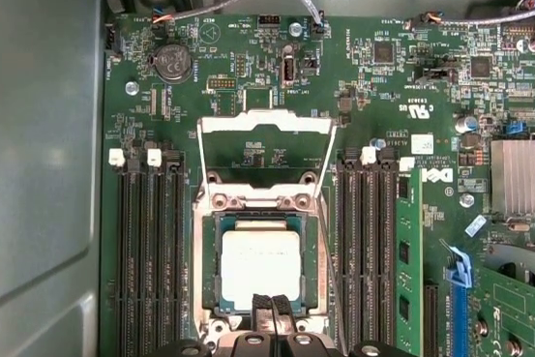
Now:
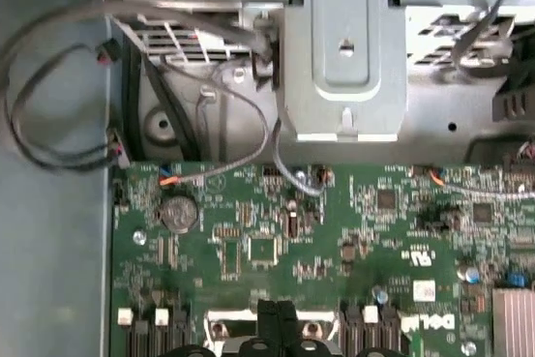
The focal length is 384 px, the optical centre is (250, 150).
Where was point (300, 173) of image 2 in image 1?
[296, 24]
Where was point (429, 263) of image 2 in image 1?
[427, 116]
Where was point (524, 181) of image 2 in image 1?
[523, 35]
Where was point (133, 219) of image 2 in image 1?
[125, 68]
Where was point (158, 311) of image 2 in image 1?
[150, 151]
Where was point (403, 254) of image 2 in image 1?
[401, 107]
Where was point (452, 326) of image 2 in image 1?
[450, 179]
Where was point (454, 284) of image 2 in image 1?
[452, 138]
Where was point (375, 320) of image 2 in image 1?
[373, 160]
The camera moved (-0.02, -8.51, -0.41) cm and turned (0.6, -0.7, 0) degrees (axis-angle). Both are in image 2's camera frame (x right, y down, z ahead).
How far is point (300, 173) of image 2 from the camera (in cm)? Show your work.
Match in image 1: (296, 24)
Lens distortion: small
Corrected for the turn = (296, 24) rotated by (-0.6, 0.7, 0) degrees = (301, 28)
Shift in y = 28 − 173 = -145 px
Pixels from centre = 28 − 150 = -122 px
Depth = (focal length × move down − pixels from centre × move ahead) / shift = (384 × (-8.51) − (-122) × (-0.41)) / (-145) = (-3267.84 − 50.02) / (-145) = -3317.86 / (-145) = 22.9 cm
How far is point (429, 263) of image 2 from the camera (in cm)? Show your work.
Match in image 1: (427, 116)
Lens distortion: small
Corrected for the turn = (427, 116) rotated by (-0.6, 0.7, 0) degrees = (433, 120)
Shift in y = 120 − 263 = -143 px
Pixels from centre = 120 − 150 = -30 px
Depth = (focal length × move down − pixels from centre × move ahead) / shift = (384 × (-8.51) − (-30) × (-0.41)) / (-143) = (-3267.84 − 12.3) / (-143) = -3280.14 / (-143) = 22.9 cm
